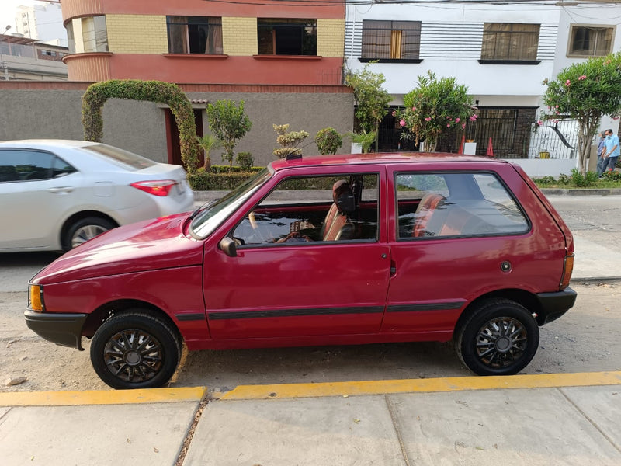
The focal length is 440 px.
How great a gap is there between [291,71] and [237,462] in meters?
17.0

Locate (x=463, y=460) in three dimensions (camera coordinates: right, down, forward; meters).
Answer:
(0.84, 1.25, 2.45)

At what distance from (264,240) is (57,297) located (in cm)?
148

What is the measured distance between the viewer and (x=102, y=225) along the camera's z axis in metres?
5.71

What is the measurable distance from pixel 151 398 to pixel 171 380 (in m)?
0.42

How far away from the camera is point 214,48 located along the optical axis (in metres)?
17.5

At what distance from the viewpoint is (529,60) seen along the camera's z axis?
18.3m

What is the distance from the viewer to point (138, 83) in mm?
11398

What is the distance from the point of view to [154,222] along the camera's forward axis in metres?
3.92

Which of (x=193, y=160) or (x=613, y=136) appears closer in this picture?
(x=193, y=160)

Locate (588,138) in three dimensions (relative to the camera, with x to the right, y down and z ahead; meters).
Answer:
(8.59, -2.92, 13.73)

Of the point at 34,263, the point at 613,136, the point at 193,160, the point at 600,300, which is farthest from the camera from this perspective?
the point at 613,136

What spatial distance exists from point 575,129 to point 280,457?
18733 millimetres

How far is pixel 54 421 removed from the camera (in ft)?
9.04

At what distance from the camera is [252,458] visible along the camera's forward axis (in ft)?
8.09

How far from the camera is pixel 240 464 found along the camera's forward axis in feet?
7.95

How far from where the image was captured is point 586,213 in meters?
10.1

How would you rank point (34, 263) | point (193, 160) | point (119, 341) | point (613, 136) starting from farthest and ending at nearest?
point (613, 136) > point (193, 160) > point (34, 263) > point (119, 341)

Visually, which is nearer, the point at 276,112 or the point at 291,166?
the point at 291,166

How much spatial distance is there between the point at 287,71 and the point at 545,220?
15903mm

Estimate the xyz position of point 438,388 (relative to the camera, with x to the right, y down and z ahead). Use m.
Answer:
(0.89, 1.08, 3.07)

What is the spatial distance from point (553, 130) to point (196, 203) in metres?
14.9

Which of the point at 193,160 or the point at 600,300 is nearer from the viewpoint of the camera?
the point at 600,300
